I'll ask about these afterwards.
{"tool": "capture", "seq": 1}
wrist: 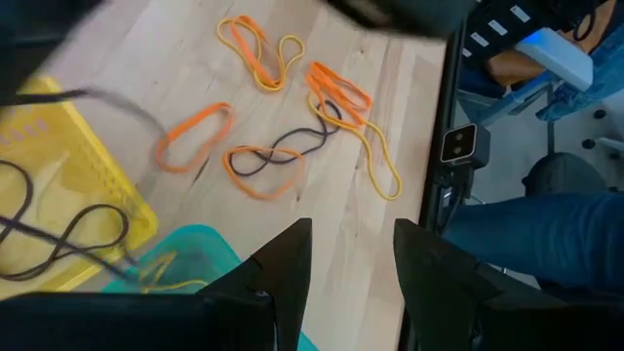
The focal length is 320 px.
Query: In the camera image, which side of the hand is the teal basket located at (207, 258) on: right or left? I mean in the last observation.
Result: left
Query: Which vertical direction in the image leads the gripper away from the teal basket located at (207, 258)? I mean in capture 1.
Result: up
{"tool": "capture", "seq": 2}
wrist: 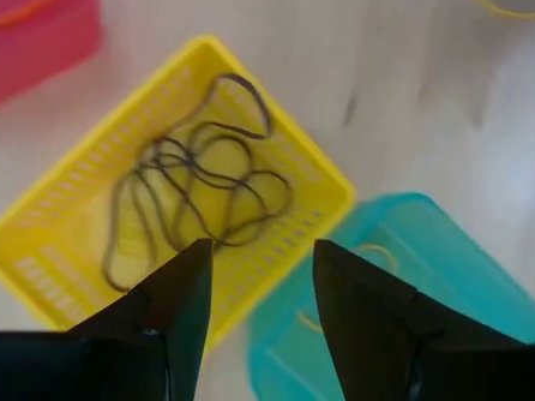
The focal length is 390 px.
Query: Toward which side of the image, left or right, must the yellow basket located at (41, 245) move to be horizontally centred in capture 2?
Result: right
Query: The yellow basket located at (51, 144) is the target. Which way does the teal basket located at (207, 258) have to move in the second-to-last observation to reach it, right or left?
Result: left
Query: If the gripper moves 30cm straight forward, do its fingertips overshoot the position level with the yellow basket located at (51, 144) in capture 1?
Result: yes
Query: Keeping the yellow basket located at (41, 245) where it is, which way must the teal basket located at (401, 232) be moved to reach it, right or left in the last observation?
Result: left
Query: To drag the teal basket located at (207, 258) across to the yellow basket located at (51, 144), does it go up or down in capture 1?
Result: up
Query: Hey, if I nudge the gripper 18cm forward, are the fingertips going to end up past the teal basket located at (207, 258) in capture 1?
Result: yes
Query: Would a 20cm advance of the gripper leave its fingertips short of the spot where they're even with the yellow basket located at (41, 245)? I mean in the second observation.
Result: no
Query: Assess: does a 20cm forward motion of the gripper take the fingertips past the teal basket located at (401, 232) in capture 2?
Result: yes
